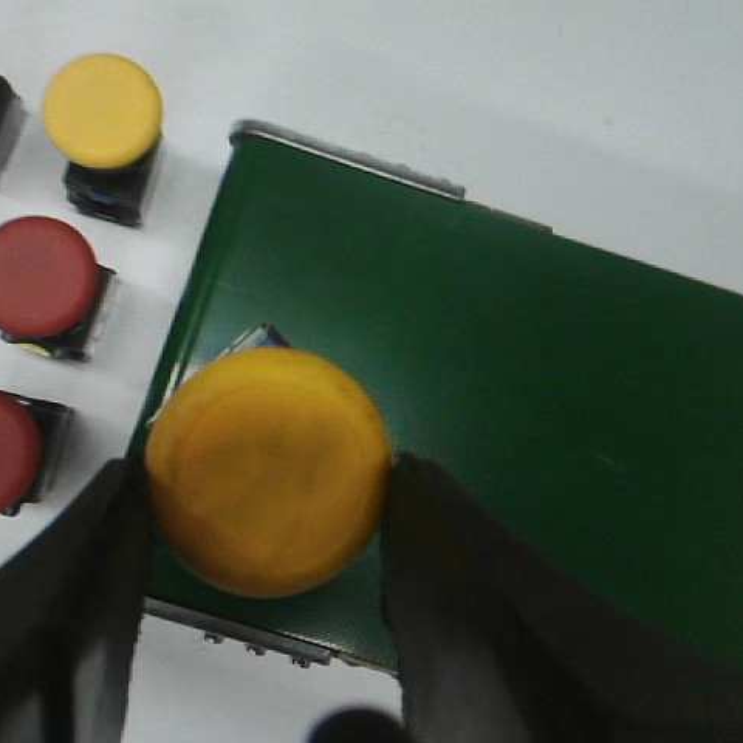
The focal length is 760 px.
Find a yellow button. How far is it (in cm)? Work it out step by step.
Location: (101, 99)
Edges: (44, 111), (161, 111)
Size in the image = 161 − 44 = 117 px
Actual size ≈ 3.7 cm
Depth = focal length × actual size ÷ size in the image = 760 × 3.7 ÷ 117 = 24.0 cm
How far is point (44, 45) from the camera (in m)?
0.321
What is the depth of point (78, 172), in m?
0.275
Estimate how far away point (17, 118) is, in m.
0.306
